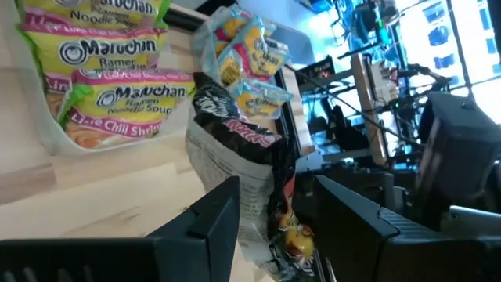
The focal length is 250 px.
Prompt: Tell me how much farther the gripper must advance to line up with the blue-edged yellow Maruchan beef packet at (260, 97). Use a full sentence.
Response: Ignoring sideways offset, the blue-edged yellow Maruchan beef packet at (260, 97) is ahead of the fingertips along the approach axis by 34.4 centimeters.

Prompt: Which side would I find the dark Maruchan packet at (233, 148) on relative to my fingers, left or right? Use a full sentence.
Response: To line up with the dark Maruchan packet at (233, 148), the gripper must shift left.

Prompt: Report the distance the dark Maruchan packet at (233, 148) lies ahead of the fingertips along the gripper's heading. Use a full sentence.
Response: The approach depth from the fingertips to the dark Maruchan packet at (233, 148) is about 3.3 centimeters.

